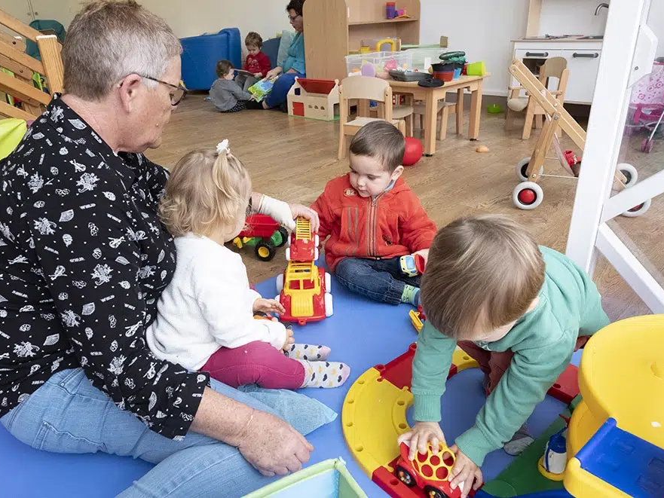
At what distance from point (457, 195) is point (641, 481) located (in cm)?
201

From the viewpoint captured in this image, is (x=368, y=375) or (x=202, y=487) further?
(x=368, y=375)

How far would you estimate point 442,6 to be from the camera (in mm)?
4487

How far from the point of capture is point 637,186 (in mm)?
1344

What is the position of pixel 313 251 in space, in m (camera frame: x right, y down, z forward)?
(-0.06, 0.01, 1.52)

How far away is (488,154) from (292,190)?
132cm

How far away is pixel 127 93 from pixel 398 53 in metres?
3.25

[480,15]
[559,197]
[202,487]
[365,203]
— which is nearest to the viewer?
[202,487]

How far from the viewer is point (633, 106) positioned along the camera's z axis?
1.35 meters

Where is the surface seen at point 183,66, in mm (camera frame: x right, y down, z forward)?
(-1651, -2027, 5757)

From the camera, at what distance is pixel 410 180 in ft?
9.14

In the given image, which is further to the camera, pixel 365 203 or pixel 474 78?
pixel 474 78

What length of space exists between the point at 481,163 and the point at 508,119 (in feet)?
3.41

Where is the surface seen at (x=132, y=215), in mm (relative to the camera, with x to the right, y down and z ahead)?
(-323, -55, 835)

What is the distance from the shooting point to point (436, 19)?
456 centimetres

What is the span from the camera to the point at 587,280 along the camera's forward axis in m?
1.03

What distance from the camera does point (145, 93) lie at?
2.73 ft

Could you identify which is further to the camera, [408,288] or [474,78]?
[474,78]

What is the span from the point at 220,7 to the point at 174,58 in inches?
228

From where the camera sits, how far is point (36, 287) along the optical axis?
2.67ft

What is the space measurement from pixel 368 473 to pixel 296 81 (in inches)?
161

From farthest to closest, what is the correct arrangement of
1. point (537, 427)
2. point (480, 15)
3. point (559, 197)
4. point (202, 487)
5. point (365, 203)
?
1. point (480, 15)
2. point (559, 197)
3. point (365, 203)
4. point (537, 427)
5. point (202, 487)

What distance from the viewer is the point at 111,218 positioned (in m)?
0.78
